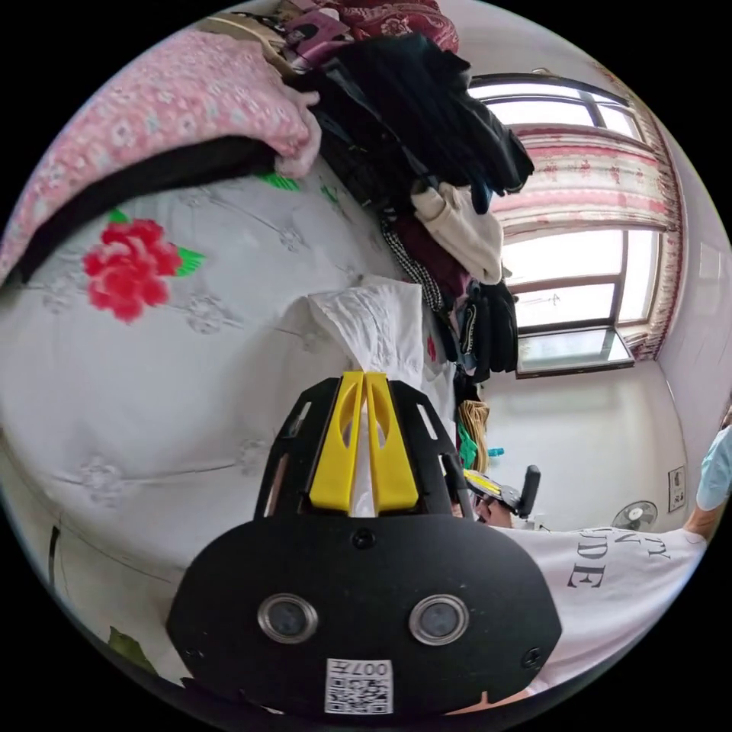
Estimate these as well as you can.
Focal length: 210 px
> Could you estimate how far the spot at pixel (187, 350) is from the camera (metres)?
0.124
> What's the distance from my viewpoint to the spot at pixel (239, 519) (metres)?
0.132
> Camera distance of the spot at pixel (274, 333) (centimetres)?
19.3
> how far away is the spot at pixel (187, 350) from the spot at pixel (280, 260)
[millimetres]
139
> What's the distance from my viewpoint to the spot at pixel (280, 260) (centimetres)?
20.5
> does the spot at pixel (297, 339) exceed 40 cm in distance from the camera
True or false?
false
